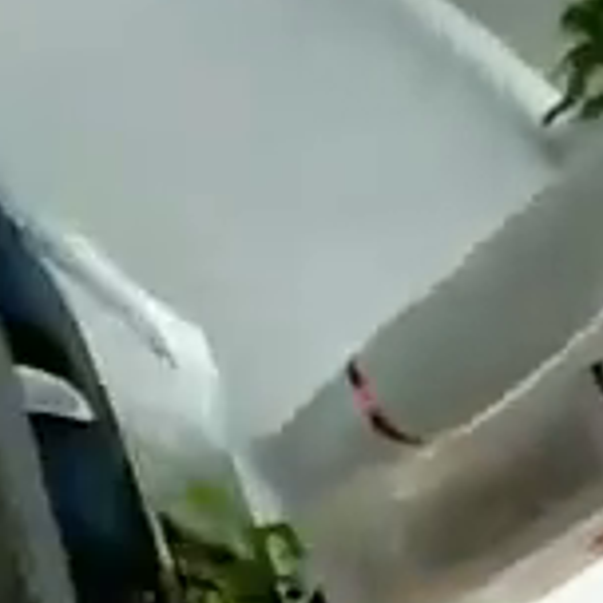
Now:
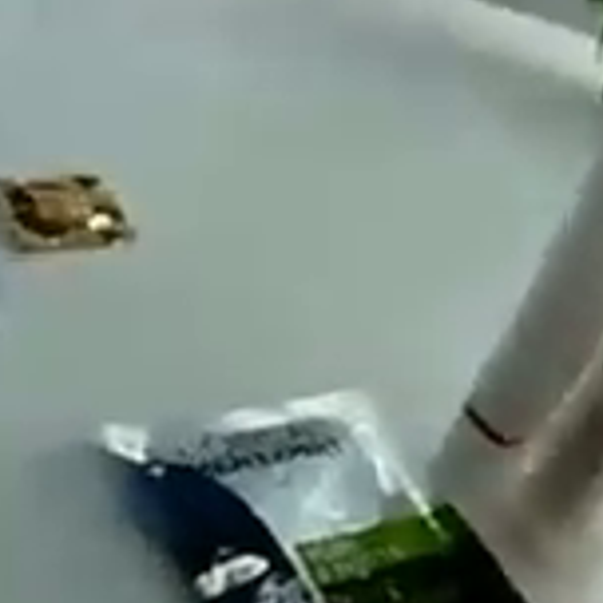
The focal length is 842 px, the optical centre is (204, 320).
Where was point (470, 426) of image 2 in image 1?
[348, 396]
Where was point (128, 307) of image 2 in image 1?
out of view
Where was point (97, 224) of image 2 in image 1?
out of view
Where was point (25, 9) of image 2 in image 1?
out of view
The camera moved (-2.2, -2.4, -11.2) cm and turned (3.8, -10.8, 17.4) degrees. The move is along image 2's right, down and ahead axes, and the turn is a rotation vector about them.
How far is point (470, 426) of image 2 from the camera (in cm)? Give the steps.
Same point in image 1: (348, 396)
Lens distortion: too large to triangulate
Depth by eye ≈ 30.3 cm
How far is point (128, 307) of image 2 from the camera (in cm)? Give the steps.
Same point in image 1: out of view, so can't triangulate
Depth by eye ≈ 35.3 cm
